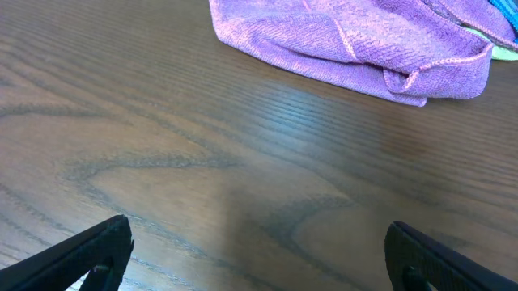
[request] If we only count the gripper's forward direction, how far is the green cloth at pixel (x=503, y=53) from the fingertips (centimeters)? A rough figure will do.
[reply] 18
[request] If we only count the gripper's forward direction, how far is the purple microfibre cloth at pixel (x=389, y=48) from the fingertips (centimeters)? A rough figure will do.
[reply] 13
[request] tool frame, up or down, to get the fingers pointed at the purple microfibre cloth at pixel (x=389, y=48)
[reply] up
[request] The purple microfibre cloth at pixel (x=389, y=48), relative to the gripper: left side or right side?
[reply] right
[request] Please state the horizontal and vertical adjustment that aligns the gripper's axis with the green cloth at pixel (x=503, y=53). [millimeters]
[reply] right by 223, then up by 48
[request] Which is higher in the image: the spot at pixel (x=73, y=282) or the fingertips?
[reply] the fingertips
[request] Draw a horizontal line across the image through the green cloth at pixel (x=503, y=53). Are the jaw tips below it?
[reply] yes
